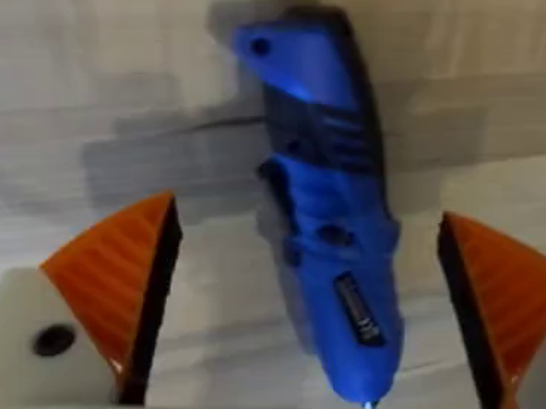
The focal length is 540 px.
From the screwdriver near <328, 210> to the spot at <267, 210> it is 4.6 centimetres.
In this image, the depth of the screwdriver near <328, 210> is roughly 22.6 centimetres.
Comparing the spot at <411, 385> with the spot at <311, 91>, the nearer to the camera is the spot at <311, 91>.
The estimated depth of the spot at <350, 366> from the camera is 26.8 centimetres.
From the viewpoint of this photo, the spot at <274, 52> is 19.9 centimetres away.
